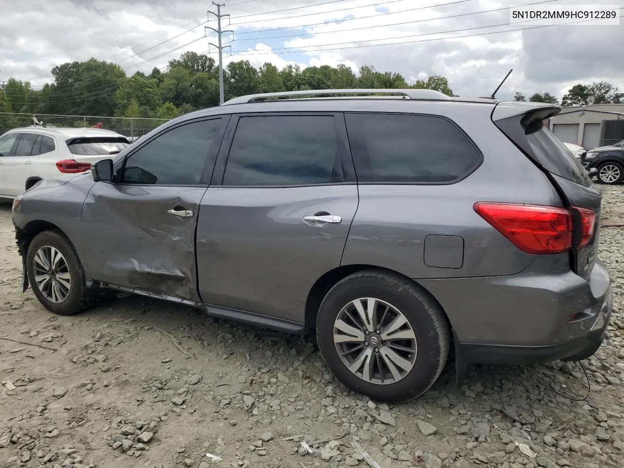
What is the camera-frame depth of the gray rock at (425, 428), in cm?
259.8
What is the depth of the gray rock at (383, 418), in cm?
268.2
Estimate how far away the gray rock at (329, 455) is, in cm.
243.0
